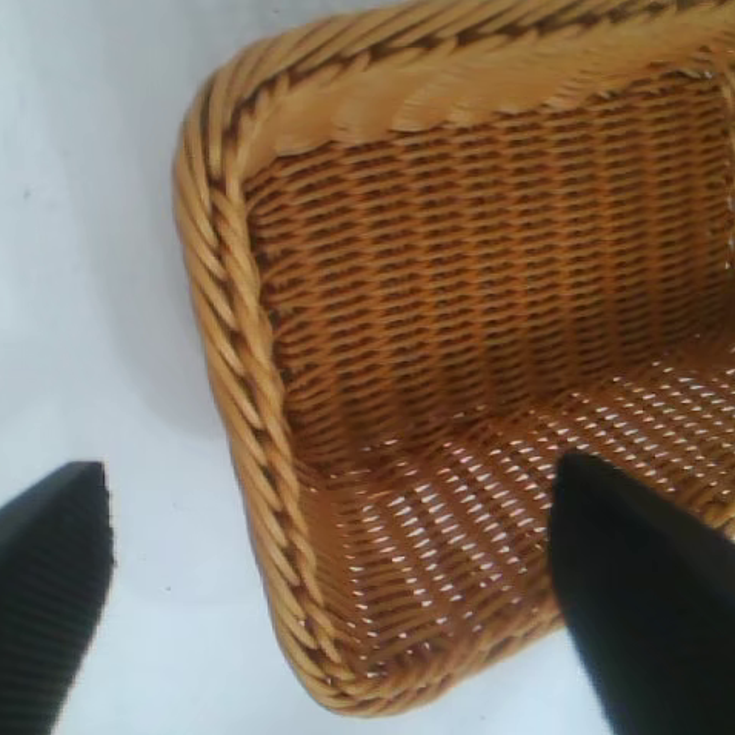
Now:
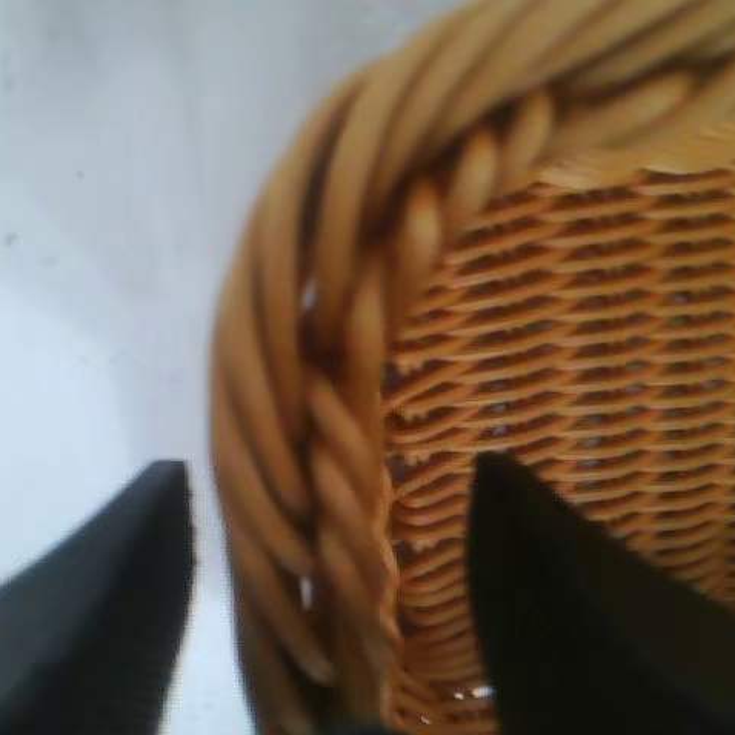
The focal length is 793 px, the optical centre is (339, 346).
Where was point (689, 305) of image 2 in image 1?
[435, 209]
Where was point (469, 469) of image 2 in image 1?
[318, 318]
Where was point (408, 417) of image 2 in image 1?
[276, 285]
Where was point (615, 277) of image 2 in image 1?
[387, 194]
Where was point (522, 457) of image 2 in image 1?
[349, 309]
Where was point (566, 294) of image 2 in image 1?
[360, 206]
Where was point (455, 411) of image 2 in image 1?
[304, 281]
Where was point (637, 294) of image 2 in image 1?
[401, 203]
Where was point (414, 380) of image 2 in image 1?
[277, 263]
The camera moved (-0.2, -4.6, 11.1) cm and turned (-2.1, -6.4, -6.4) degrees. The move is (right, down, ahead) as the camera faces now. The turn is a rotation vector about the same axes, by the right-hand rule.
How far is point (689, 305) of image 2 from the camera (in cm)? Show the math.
In image 1: (435, 209)
Lens distortion: small
Corrected for the turn = (435, 209) rotated by (2.1, 6.4, 6.4) degrees = (544, 193)
Parallax in x = 544 − 689 = -145 px
Pixels from centre = 544 − 339 = 205 px
Depth = (focal length × move right − pixels from centre × move ahead) / parallax = (793 × (-0.2) − 205 × 11.1) / (-145) = (-158.6 − 2275.5) / (-145) = -2434.1 / (-145) = 16.8 cm
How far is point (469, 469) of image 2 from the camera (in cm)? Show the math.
In image 1: (318, 318)
Lens distortion: small
Corrected for the turn = (318, 318) rotated by (2.1, 6.4, 6.4) degrees = (412, 292)
Parallax in y = 292 − 469 = -177 px
Pixels from centre = 292 − 346 = -54 px
Depth = (focal length × move down − pixels from centre × move ahead) / parallax = (793 × (-4.6) − (-54) × 11.1) / (-177) = (-3647.8 − (-599.4)) / (-177) = -3048.4 / (-177) = 17.2 cm
